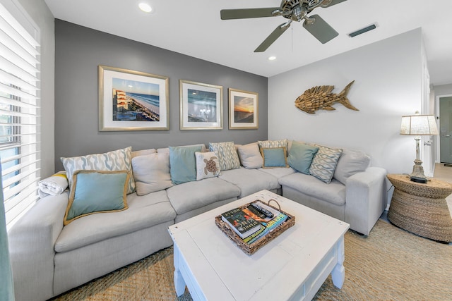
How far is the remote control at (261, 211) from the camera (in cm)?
131.2
